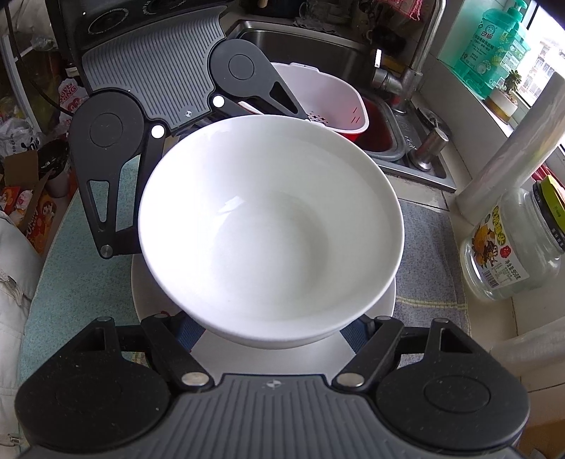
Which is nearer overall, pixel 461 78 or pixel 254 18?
pixel 461 78

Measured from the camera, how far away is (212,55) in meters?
0.121

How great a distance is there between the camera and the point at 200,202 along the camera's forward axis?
0.124m

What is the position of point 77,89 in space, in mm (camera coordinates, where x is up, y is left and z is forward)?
(1027, 1318, 1164)

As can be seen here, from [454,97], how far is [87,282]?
2.145 feet

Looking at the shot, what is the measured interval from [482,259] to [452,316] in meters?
0.073

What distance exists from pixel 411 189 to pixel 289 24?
0.723m

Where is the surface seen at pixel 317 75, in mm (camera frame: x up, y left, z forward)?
(305, -81, 404)

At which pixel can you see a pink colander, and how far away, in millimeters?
(328, 95), 422 millimeters

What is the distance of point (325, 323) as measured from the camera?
81mm

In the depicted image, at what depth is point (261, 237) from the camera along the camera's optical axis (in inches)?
5.35

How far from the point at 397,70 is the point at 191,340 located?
760 mm

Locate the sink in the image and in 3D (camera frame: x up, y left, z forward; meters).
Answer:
(317, 46), at (0.593, -0.134, 0.624)

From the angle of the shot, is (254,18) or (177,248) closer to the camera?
(177,248)

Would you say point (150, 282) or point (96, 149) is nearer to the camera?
point (96, 149)

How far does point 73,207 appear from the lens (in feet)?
0.705

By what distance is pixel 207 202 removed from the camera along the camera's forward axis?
0.127 m

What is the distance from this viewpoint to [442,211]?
0.960 ft

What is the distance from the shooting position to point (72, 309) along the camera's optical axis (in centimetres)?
16.7
